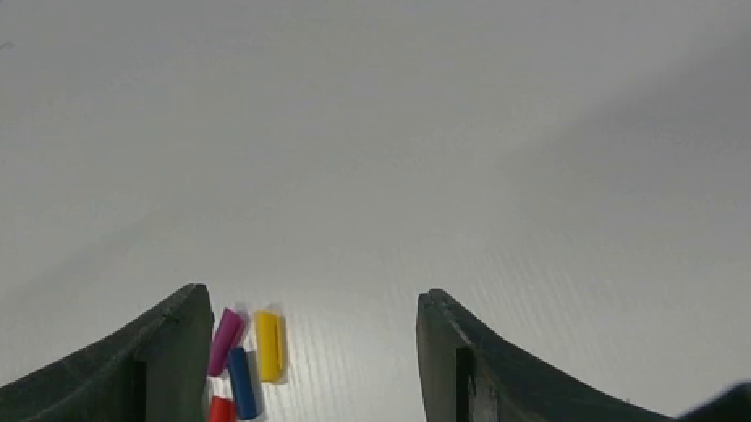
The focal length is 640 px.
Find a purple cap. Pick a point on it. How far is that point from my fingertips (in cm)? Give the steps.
Where the fingertips would meet: at (324, 293), depth ~ 14.9 cm
Purple cap: at (230, 330), depth ~ 38.9 cm
Forward = object depth - fingertip depth = 38.9 - 14.9 = 24.0 cm
Right of the fingertips ~ -6.2 cm
Down from the fingertips ~ 5.0 cm
Total distance = sqrt(forward**2 + right**2 + down**2) = sqrt(24.0**2 + (-6.2)**2 + 5.0**2) = 25.3 cm
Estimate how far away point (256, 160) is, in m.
0.43
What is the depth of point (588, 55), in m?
0.35
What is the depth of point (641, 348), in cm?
29.9
